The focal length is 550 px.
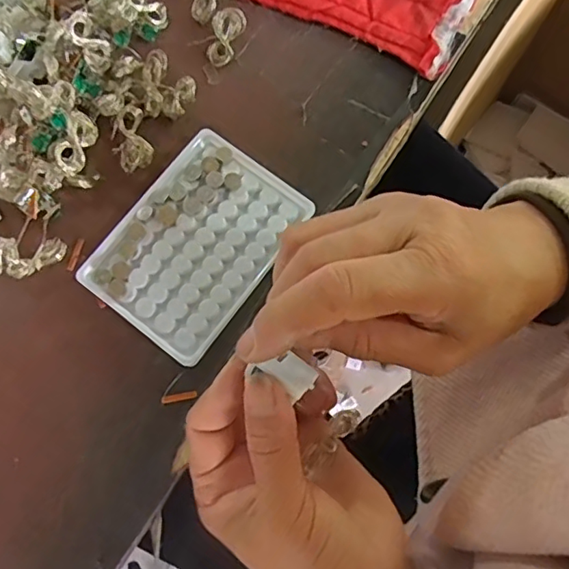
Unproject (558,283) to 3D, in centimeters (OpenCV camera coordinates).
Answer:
(11.7, 0.0, 23.6)

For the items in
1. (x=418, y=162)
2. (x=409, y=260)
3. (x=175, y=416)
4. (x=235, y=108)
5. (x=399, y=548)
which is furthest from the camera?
(x=418, y=162)

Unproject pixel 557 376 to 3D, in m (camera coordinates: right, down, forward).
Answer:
(0.193, 0.065, 0.389)

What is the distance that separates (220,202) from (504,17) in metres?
0.79

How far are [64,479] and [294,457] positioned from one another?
18.0 cm

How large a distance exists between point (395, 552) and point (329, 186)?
22.6 cm

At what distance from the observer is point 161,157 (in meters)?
0.37

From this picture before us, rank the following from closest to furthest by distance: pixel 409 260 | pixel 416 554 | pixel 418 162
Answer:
pixel 409 260 → pixel 416 554 → pixel 418 162

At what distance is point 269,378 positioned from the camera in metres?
0.22

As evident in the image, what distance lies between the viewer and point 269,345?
19.4 cm

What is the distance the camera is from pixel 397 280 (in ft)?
0.61

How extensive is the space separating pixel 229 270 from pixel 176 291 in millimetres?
36

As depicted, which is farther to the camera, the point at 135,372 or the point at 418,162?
the point at 418,162

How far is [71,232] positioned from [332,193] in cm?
17.5

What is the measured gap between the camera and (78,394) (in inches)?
13.49

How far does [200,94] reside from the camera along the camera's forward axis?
0.39 meters

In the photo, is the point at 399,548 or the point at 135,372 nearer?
the point at 399,548

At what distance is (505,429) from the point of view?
386mm

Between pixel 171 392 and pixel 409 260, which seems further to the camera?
pixel 171 392

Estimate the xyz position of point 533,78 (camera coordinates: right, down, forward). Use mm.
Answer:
(464, -384, 1024)

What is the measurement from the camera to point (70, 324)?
0.35 meters

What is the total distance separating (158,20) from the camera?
1.306 feet

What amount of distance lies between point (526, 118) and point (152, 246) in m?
0.96
